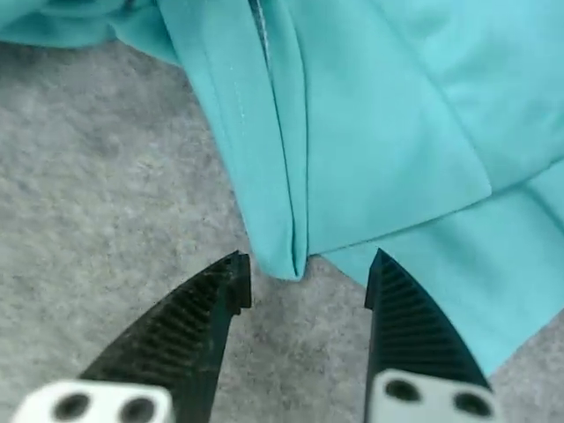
Camera distance of point (284, 334) in metres?
0.164 m
What distance is the teal shirt located at (370, 132) from the camera at in metres?
0.131 m
Depth estimate for point (359, 217), please. Use metres.
0.141 m
How far away from the viewer does point (18, 31) sit in metres?
0.134 m
I'd like the distance from the camera to point (188, 50). Use metres.
0.128 m
is point (499, 143) nearer to camera compared to point (463, 326)
Yes or no?
yes
Depth reading at point (467, 77) in metres?
0.120 m
What's the straight distance from point (467, 77) over to the teal shirt located at (370, 132) in metres?
0.032 m
